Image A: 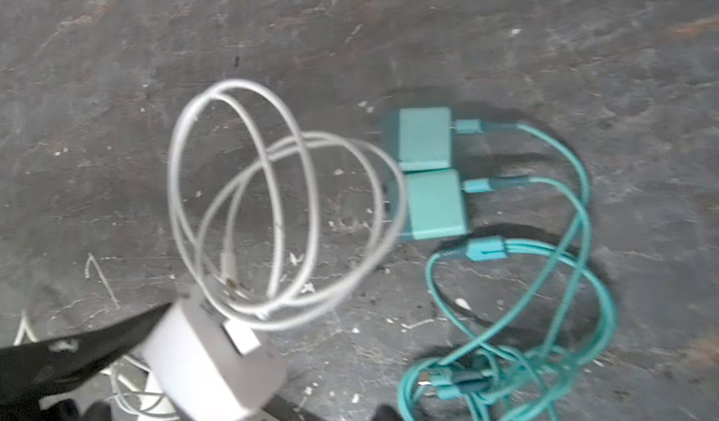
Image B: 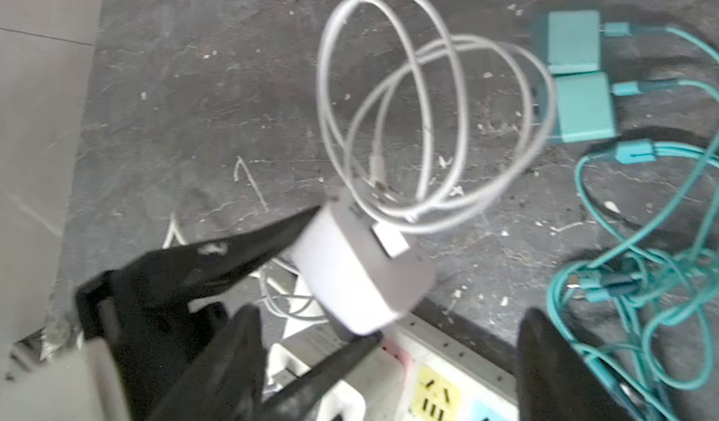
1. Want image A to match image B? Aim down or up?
Down
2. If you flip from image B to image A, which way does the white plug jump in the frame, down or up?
Down
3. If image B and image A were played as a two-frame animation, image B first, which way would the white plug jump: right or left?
Left
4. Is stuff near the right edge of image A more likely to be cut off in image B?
Yes
